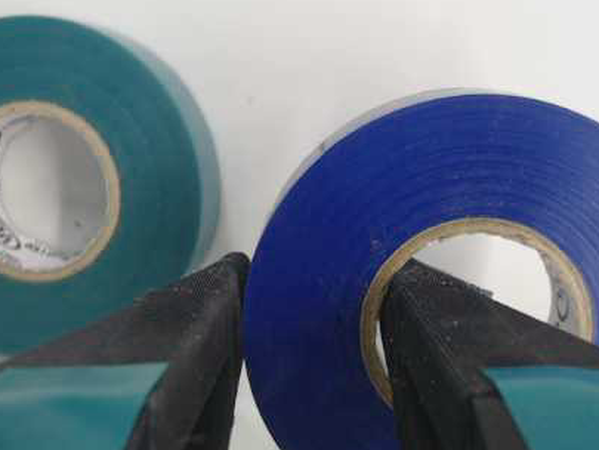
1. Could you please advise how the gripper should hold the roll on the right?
Please grip the ring gently, with one finger inside the central hole and the other against the outer edge.
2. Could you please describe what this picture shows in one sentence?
A gripper with dark fingers is positioned around one side of a blue tape roll, with a teal tape roll beside it on a white surface.
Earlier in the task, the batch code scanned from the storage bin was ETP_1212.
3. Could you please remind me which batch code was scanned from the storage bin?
It was ETP_1212.
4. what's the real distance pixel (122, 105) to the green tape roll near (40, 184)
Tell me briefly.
roughly 3.4 cm
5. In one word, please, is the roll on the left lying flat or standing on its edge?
Flat
